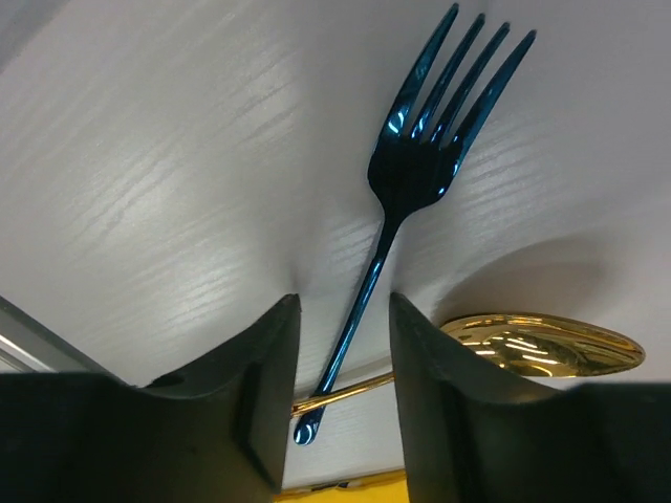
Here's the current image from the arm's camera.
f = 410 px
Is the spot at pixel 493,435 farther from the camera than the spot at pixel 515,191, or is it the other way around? The spot at pixel 515,191
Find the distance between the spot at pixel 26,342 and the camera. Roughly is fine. 20 cm
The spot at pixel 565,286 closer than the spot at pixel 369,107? Nope
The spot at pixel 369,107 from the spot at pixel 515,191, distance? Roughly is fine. 5 cm
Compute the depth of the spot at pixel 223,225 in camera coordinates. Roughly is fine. 14 cm
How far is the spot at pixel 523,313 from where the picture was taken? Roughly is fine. 13 cm
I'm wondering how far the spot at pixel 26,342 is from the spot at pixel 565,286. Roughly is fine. 24 cm
